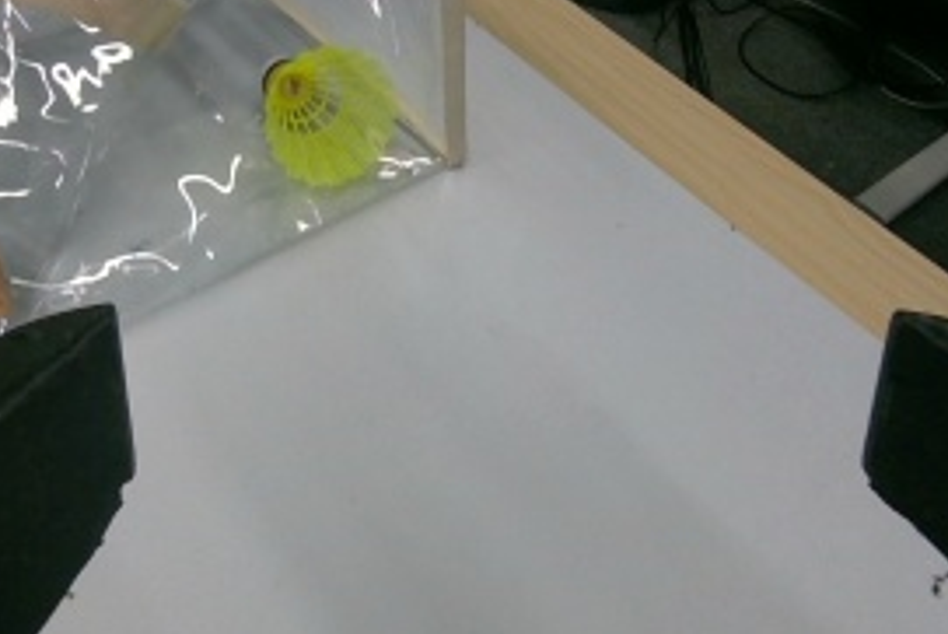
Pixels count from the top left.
Teleop here, how wide is the yellow shuttlecock so I can set the jaws (metres)?
Answer: 0.064 meters
Estimate the true distance between the yellow shuttlecock @ column 327, row 89 and the bag @ column 138, row 82. I need it in metres.
Answer: 0.090 meters
Say the depth of the yellow shuttlecock. I need it in metres.
Answer: 0.369 meters
